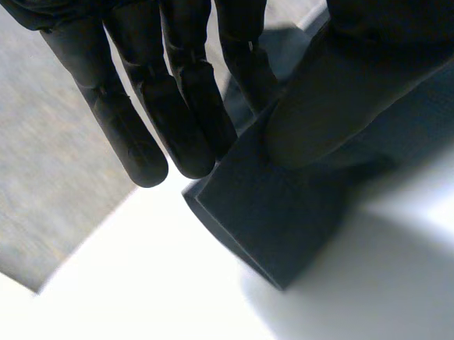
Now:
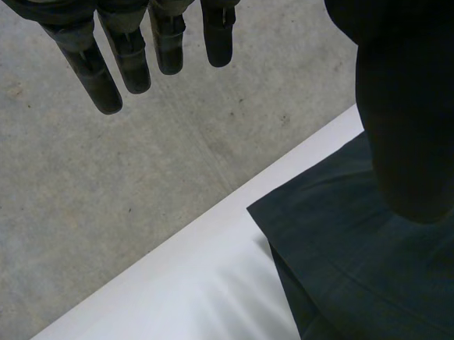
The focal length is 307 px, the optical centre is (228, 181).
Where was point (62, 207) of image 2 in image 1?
[51, 141]
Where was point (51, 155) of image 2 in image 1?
[23, 88]
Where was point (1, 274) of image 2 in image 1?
[11, 216]
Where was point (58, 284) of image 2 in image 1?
[68, 218]
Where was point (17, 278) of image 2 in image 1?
[27, 217]
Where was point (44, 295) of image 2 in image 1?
[57, 229]
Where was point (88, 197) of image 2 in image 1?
[75, 128]
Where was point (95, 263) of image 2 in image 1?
[99, 193]
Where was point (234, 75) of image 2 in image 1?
out of view
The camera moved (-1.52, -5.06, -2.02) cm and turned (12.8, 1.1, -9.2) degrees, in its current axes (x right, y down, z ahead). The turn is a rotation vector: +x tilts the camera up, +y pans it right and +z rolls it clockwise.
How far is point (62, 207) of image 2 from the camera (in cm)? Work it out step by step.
Match in image 1: (51, 141)
Lens distortion: small
With the camera's turn undone = (51, 141) rotated by (-12.8, -1.1, 9.2) degrees = (49, 181)
Parallax in y = 181 - 207 = -26 px
Pixels from centre = 181 - 181 = 0 px
Depth = (focal length × move down - pixels from centre × move ahead) / parallax = (307 × (-5.06) - 0 × (-2.02)) / (-26) = (-1553.42 - 0) / (-26) = -1553.42 / (-26) = 59.7 cm
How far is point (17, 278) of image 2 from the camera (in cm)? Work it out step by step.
Match in image 1: (27, 217)
Lens distortion: small
With the camera's turn undone = (27, 217) rotated by (-12.8, -1.1, 9.2) degrees = (1, 254)
Parallax in y = 254 - 278 = -24 px
Pixels from centre = 254 - 181 = 73 px
Depth = (focal length × move down - pixels from centre × move ahead) / parallax = (307 × (-5.06) - 73 × (-2.02)) / (-24) = (-1553.42 - (-147.46)) / (-24) = -1405.96 / (-24) = 58.6 cm
